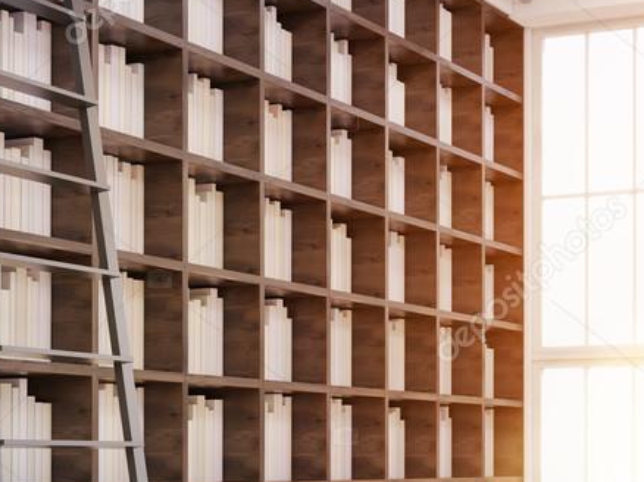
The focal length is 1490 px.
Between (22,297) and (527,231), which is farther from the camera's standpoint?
(527,231)

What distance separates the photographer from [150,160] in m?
5.56

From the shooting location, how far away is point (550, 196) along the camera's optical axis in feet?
26.7

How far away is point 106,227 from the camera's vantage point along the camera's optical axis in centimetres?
471

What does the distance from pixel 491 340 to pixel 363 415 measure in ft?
4.69

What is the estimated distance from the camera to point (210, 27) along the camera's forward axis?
236 inches

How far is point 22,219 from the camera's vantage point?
16.4 feet

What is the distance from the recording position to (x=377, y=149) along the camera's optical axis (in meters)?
6.93

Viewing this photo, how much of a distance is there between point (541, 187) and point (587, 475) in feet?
5.25

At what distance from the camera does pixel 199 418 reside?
5.76 m

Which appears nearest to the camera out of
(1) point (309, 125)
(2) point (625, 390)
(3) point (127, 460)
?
(3) point (127, 460)

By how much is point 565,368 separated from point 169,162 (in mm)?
3210

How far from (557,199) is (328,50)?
6.96ft

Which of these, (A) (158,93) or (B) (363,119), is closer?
(A) (158,93)

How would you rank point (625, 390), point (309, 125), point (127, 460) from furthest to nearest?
1. point (625, 390)
2. point (309, 125)
3. point (127, 460)

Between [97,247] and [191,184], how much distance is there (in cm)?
110

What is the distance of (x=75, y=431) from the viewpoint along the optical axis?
16.3ft

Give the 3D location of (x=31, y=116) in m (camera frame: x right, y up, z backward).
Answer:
(-0.91, 0.39, -4.82)

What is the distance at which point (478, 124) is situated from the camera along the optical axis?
7824mm

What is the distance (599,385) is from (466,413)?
782 millimetres

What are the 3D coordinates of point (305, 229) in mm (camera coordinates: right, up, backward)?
(-70, 45, -6421)

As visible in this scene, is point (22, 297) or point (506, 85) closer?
point (22, 297)

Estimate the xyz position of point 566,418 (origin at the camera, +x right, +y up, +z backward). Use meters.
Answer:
(1.32, -0.96, -7.95)
